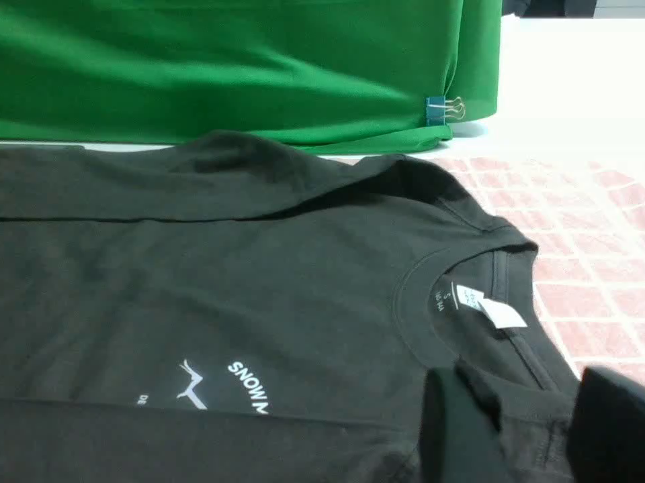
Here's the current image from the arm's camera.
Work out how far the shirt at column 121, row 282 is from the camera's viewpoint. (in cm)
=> 43.1
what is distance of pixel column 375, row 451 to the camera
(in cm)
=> 31.4
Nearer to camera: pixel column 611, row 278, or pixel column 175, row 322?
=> pixel column 175, row 322
